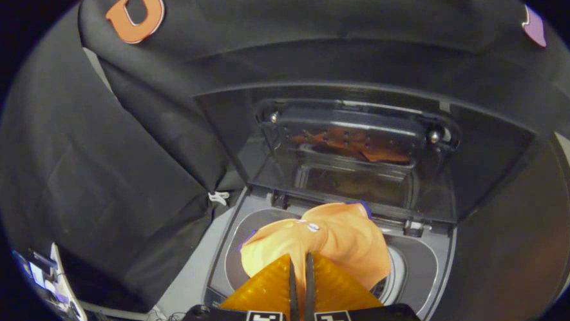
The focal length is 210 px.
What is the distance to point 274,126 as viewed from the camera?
8.42 inches

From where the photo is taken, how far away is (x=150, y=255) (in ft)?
3.193

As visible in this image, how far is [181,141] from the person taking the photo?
2.879ft

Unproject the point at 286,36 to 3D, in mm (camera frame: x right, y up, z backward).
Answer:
(-5, 322, -388)

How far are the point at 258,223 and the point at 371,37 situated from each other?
476mm

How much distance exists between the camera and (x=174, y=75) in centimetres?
56.5

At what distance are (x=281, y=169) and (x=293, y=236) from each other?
6.07 inches

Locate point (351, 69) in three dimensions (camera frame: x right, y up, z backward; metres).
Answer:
(0.148, 0.244, -0.422)

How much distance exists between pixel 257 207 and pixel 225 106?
8.25 inches

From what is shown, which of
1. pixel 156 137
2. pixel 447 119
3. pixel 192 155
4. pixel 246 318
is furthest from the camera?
pixel 192 155

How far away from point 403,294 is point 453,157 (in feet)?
0.753

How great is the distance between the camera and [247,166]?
1.028ft

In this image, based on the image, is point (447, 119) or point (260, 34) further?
point (260, 34)

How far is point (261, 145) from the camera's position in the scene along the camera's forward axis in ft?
0.837

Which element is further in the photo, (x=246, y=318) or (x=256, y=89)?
(x=256, y=89)

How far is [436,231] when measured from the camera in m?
0.224

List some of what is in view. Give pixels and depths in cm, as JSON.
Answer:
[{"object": "top-loading washing machine", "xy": [433, 272], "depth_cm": 19.0}]

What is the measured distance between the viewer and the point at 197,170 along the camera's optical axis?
1.019 m
